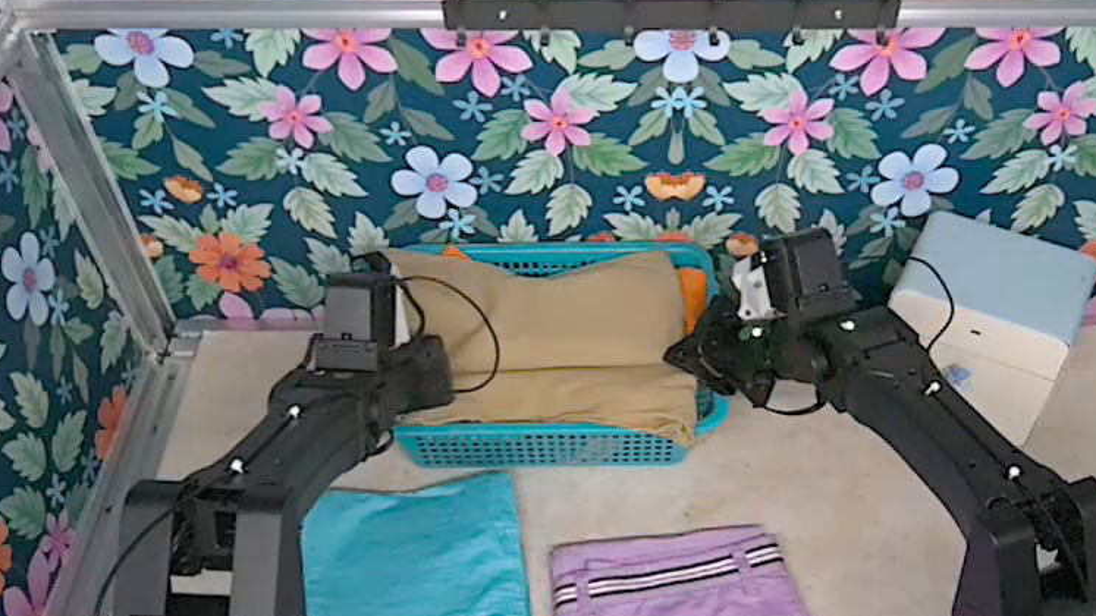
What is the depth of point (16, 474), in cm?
101.9
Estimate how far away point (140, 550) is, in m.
0.591
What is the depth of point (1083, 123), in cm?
107.3
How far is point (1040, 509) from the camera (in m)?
0.699
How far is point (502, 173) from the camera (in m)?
1.117
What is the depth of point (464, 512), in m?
1.036
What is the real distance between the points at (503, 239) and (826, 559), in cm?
48.4
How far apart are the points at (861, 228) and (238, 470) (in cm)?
76.8
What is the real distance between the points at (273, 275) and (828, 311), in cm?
65.5
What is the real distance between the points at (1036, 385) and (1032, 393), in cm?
0.9
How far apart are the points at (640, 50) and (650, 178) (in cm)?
15.0
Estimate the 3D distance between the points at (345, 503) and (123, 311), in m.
0.399
